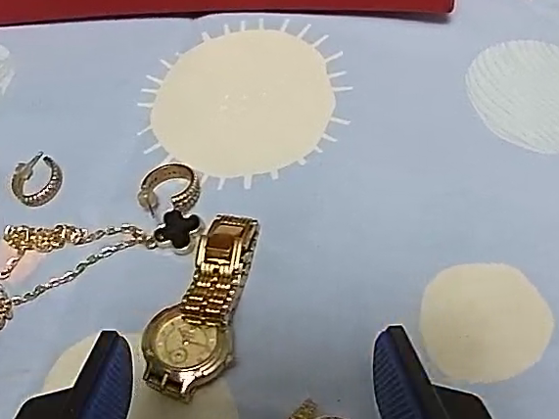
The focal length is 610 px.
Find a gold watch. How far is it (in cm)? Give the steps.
Position in the image: (200, 321)
Edges: (169, 395), (236, 216)
Size in the image = √((236 - 169)² + (395 - 216)²) = 191 px
Physical size ≈ 5.1 cm
Distance from the camera = focal length × physical size / size in the image = 610 × 5.1 / 191 = 16.3 cm
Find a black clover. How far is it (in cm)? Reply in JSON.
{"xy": [72, 257], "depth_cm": 17.3}
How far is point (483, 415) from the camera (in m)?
0.088
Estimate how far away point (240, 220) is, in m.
0.165
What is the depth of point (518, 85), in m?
0.180
